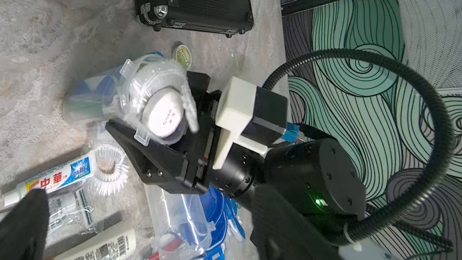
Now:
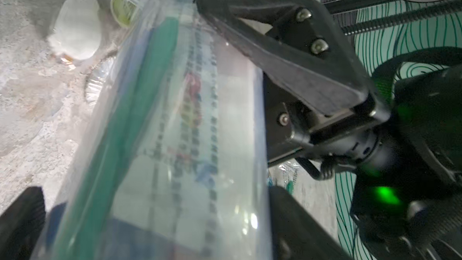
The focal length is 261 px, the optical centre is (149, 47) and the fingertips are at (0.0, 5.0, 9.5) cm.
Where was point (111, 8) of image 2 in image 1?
[75, 7]
